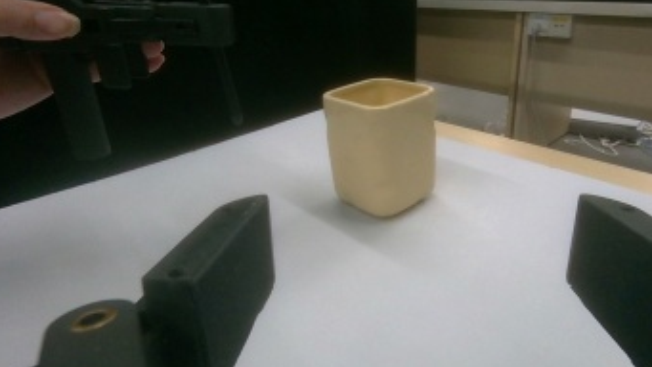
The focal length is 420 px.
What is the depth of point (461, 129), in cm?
65.5
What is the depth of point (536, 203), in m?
0.407
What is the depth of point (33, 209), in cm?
45.3
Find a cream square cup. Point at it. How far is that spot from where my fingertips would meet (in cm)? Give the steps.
Where the fingertips would meet: at (416, 215), depth ≈ 11.2 cm
Cream square cup: at (379, 109), depth ≈ 33.8 cm
Ahead = object depth - fingertip depth = 33.8 - 11.2 = 22.6 cm
Right of the fingertips ≈ -1.2 cm
Down from the fingertips ≈ -7.2 cm
Distance = √(ahead² + right² + down²) = √(22.6² + (-1.2)² + (-7.2)²) = 23.7 cm
